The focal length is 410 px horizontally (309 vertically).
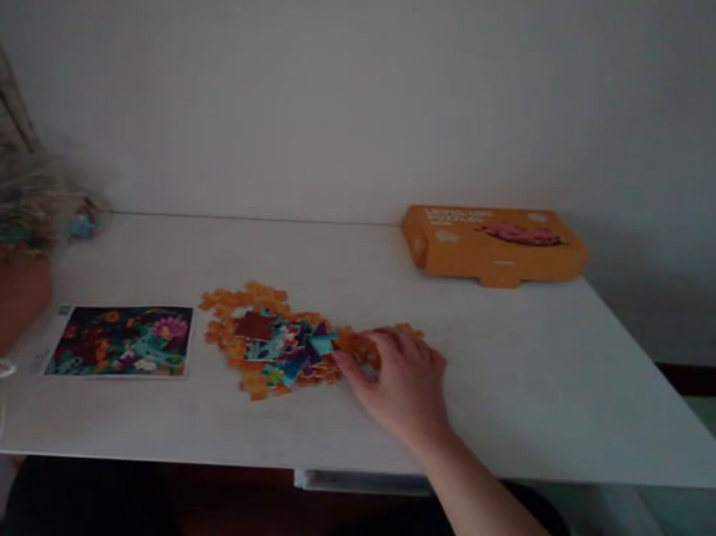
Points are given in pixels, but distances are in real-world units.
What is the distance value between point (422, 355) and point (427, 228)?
25.9cm

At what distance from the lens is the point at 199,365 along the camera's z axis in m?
0.461

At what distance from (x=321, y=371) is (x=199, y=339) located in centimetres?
15.2

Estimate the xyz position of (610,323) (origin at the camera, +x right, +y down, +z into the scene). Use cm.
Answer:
(31.8, 9.2, 65.7)

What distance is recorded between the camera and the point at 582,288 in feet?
2.262

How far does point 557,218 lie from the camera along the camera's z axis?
2.411 feet

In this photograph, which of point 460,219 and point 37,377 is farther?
point 460,219

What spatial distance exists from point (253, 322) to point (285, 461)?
0.185 meters

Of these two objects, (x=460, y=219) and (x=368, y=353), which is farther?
(x=460, y=219)

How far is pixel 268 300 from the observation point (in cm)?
55.3

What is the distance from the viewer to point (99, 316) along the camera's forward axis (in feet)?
1.565

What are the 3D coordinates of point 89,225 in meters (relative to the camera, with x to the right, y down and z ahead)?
(-0.412, -0.084, 0.560)

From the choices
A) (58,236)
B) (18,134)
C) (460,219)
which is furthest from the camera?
(460,219)

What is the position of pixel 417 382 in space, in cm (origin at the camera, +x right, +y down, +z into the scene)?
(5.2, 14.9, 45.5)

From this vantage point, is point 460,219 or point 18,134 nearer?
point 18,134

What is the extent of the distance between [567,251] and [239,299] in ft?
1.591

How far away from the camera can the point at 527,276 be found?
675mm

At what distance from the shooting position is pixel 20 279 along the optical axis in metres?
0.388

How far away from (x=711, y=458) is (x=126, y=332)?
2.103 feet

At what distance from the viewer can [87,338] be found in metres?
0.450

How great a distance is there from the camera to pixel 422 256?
638 mm

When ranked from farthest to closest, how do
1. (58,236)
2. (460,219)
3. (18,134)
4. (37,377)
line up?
(460,219) → (58,236) → (18,134) → (37,377)

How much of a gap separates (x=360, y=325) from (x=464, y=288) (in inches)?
7.31
